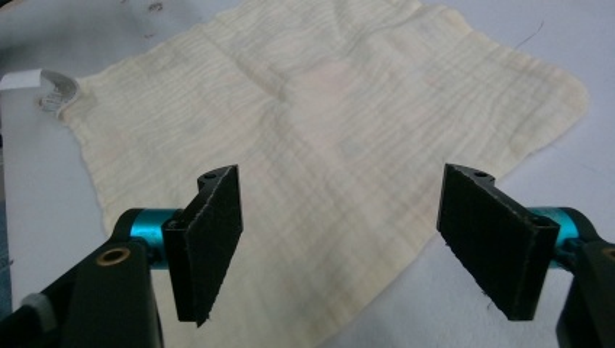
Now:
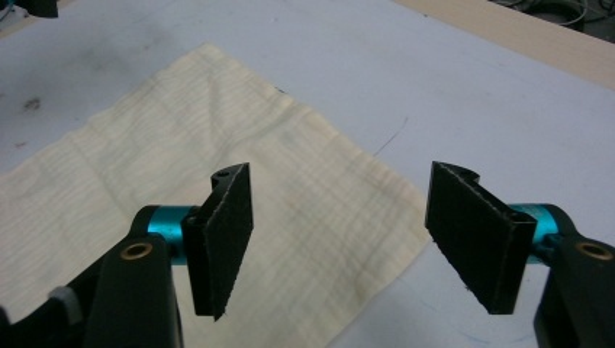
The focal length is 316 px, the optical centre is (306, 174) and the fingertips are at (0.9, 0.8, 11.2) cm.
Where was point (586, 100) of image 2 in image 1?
out of view
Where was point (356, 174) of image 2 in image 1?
[496, 62]
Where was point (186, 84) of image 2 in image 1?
out of view
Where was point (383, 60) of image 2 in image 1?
out of view
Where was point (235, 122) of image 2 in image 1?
[365, 19]
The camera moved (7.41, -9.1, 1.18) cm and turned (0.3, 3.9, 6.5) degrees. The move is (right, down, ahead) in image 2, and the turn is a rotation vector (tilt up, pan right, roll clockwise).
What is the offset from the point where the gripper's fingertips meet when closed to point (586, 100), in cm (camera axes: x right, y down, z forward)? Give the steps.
In image 1: out of view, so can't triangulate
Depth ≈ 21.7 cm
Right of the camera ≈ 19.5 cm
Down from the camera ≈ -5.1 cm
Offset = (right, down, depth) − fingertips = (19.5, -5.1, 21.7) − (0.9, 0.8, 11.2) = (18.6, -5.9, 10.5) cm
Would the fingertips close on that exact spot? no
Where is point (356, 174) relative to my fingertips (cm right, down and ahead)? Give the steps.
In image 1: (496, 62)
Lens distortion: small
Corrected for the turn = (496, 62) rotated by (-0.3, -3.9, -6.5) degrees = (454, 49)
Shift in y = 49 − 174 = -125 px
Pixels from centre = 49 − 174 = -125 px
Depth = (focal length × move down − pixels from centre × move ahead) / shift = (316 × (-9.1) − (-125) × 1.18) / (-125) = (-2875.6 − (-147.5)) / (-125) = -2728.1 / (-125) = 21.8 cm
Right of the camera = (x − centre x) × depth / focal length = (356 − 306) × 21.8 / 316 = 3.4 cm
Down from the camera = (y − centre y) × depth / focal length = (174 − 174) × 21.8 / 316 = 0.0 cm
Offset = (right, down, depth) − fingertips = (3.4, 0.0, 21.8) − (0.9, 0.8, 11.2) = (2.5, -0.8, 10.6) cm
Would the fingertips close on that exact spot? no
